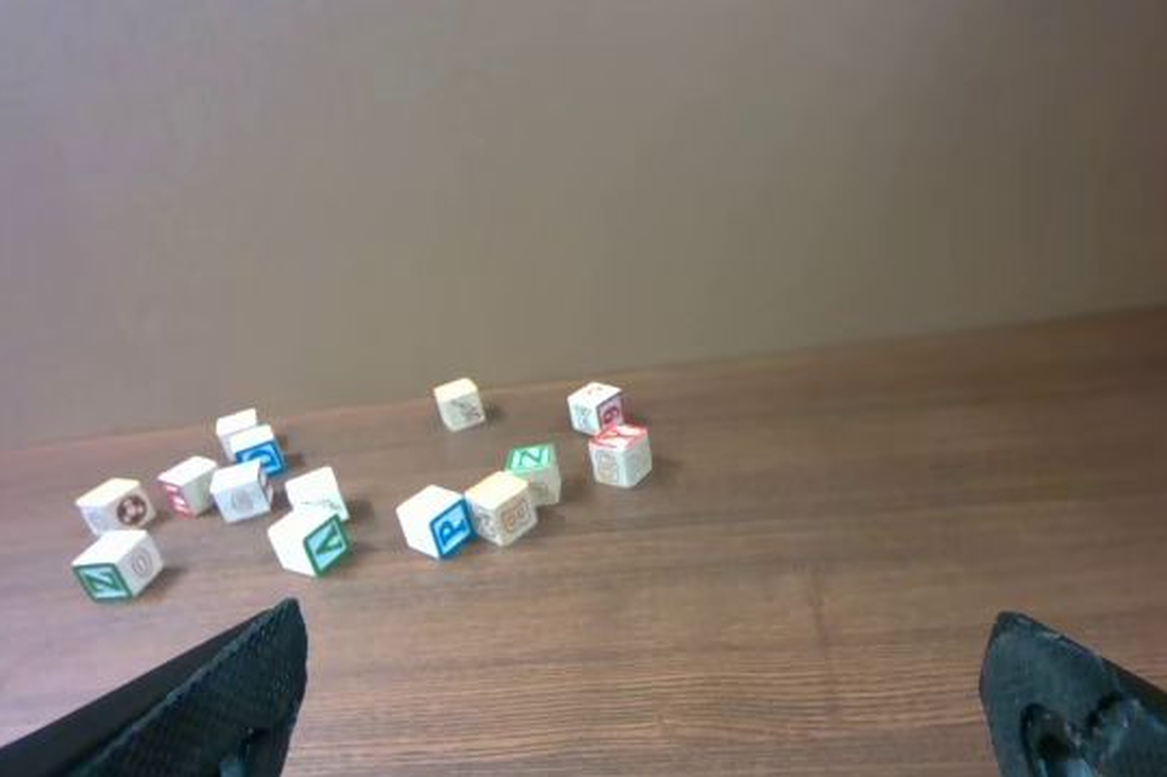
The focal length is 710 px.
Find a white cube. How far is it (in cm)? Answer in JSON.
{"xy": [120, 563], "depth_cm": 42.1}
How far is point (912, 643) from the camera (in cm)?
31.9
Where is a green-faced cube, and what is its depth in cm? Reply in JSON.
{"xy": [533, 466], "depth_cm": 45.3}
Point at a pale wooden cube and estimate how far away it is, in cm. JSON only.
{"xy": [501, 496], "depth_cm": 42.7}
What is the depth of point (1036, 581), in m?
0.343
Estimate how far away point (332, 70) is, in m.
0.535
